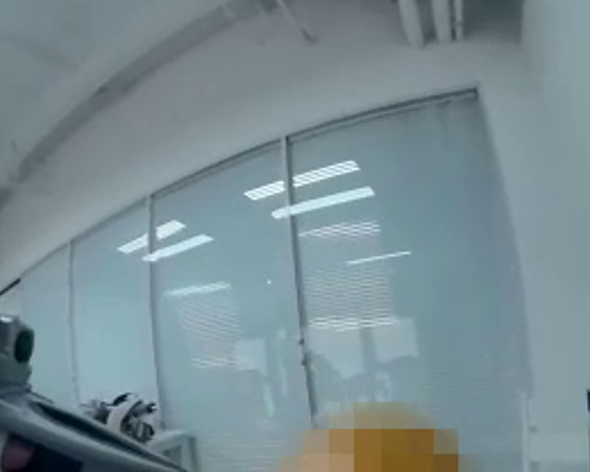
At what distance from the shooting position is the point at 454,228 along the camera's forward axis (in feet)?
5.098

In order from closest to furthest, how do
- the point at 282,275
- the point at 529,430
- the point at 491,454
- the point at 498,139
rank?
the point at 529,430, the point at 491,454, the point at 498,139, the point at 282,275

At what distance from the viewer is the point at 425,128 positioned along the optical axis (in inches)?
70.55

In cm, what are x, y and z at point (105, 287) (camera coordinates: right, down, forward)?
(-150.1, 31.9, 267.9)

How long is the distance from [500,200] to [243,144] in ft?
5.077

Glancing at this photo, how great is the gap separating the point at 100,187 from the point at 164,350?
1602 millimetres

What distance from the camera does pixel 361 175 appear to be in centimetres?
187.6

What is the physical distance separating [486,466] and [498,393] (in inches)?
14.07

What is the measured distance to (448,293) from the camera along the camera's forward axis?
1471 mm

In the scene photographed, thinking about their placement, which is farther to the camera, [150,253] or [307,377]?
[150,253]

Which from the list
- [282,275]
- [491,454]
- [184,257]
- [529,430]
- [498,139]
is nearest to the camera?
[529,430]

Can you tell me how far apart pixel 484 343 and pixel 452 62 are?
1548mm

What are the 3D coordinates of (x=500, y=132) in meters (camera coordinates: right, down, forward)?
(0.962, -0.571, 1.561)

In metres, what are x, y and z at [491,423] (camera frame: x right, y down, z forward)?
(0.863, 0.796, 1.187)

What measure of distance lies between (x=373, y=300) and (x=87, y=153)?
10.053 feet

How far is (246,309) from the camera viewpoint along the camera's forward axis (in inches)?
77.68

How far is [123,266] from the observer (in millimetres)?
2613

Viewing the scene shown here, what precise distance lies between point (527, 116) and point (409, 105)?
2.039 feet

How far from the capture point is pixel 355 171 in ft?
6.246

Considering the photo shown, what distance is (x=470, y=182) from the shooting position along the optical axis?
1587 mm

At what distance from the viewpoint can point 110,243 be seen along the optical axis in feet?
9.083

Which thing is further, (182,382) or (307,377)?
(182,382)

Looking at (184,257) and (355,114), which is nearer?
(355,114)
